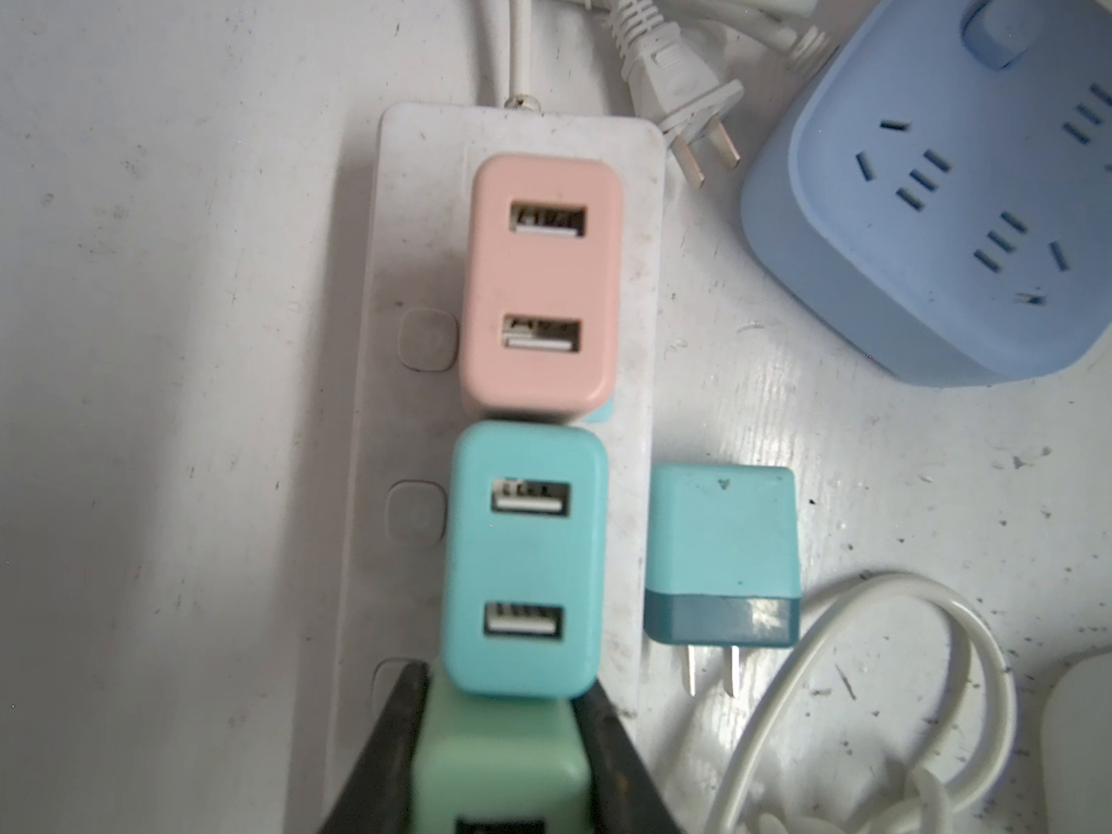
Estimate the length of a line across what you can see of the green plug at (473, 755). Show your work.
Physical size ≈ 2.5 cm
Endpoints: (412, 755), (585, 755)
Apparent size = 585 − 412 = 173 px
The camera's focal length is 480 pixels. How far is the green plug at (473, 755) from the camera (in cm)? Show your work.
Distance from the camera = focal length × physical size ÷ apparent size = 480 × 2.5 ÷ 173 = 6.9 cm
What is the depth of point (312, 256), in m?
0.155
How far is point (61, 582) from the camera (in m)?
0.150
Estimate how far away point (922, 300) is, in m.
0.124
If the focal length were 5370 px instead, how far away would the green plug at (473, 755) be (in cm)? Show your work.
Distance from the camera = focal length × physical size ÷ apparent size = 5370 × 2.5 ÷ 173 = 77.6 cm
